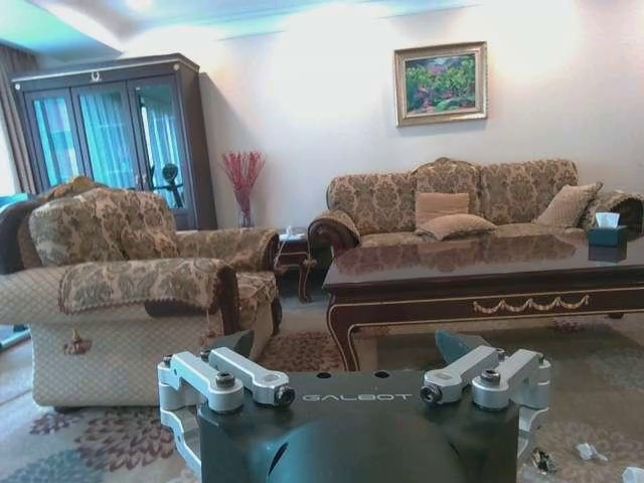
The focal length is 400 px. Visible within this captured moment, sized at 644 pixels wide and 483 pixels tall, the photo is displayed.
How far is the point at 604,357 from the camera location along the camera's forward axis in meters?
1.869

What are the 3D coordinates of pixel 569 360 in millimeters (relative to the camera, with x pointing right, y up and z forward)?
(1161, -539, 1867)

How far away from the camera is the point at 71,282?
1503 mm

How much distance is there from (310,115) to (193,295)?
8.738ft

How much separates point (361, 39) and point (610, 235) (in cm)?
265.1

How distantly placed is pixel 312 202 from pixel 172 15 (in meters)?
2.089

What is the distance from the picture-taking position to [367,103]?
11.833 ft

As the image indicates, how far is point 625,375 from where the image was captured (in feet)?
5.567

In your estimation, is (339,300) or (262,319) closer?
(339,300)

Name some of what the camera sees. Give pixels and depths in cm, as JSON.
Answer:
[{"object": "table", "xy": [484, 270], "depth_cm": 166.2}]

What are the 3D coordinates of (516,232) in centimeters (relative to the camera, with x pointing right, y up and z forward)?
(142.7, 10.6, 293.2)

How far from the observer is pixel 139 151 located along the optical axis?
11.391 feet

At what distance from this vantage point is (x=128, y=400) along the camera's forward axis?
5.578ft

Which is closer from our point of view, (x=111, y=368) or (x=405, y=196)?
(x=111, y=368)

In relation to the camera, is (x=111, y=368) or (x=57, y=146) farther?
(x=57, y=146)

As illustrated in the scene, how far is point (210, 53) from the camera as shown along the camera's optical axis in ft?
12.051

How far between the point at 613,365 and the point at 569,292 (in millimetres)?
512

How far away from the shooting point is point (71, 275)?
1.529m
